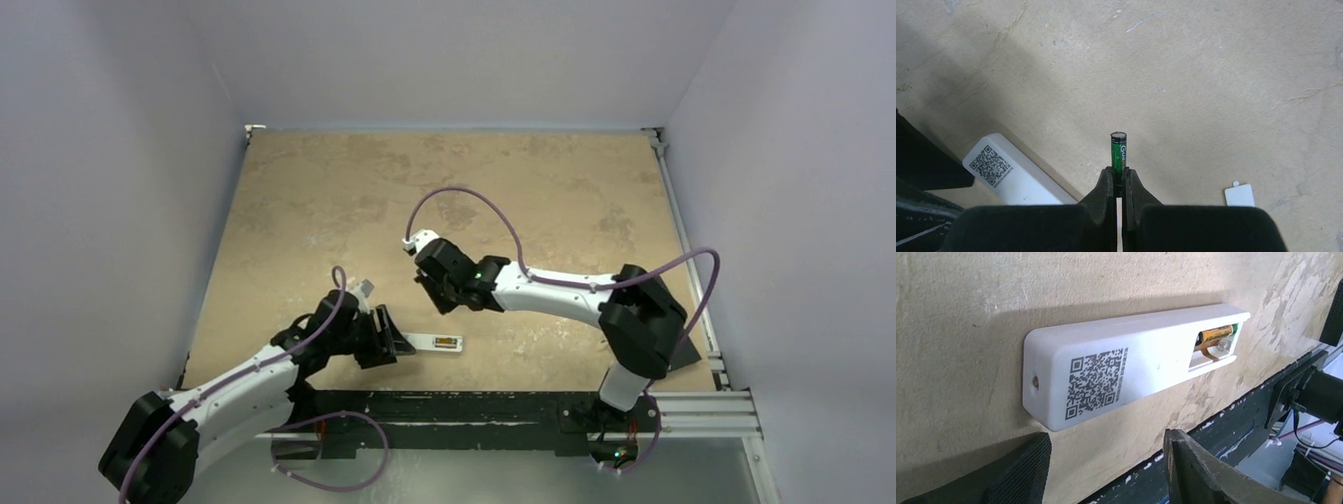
(1) How far forward along the tool axis does the gold battery at [1216, 335] sit relative to the gripper's fingertips?
1: 1.6 in
2: 2.5 in
Solution: 2: 2.5 in
(2) Which way must you shift to be aligned with the gold battery at [1216, 335]: left or right?
1: left
2: right
Solution: 2: right
